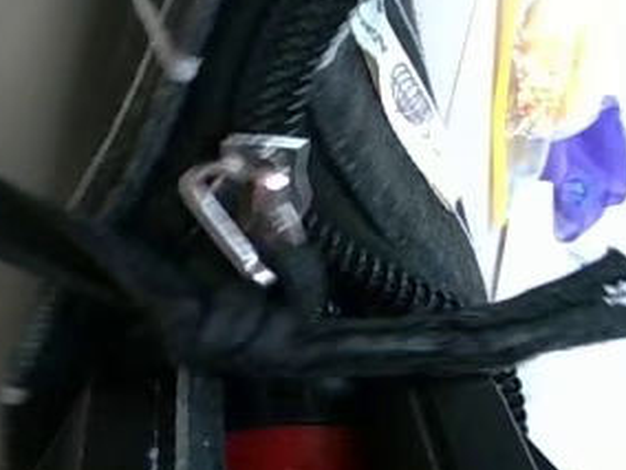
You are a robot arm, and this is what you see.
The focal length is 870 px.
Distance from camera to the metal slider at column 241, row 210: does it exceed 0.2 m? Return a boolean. false
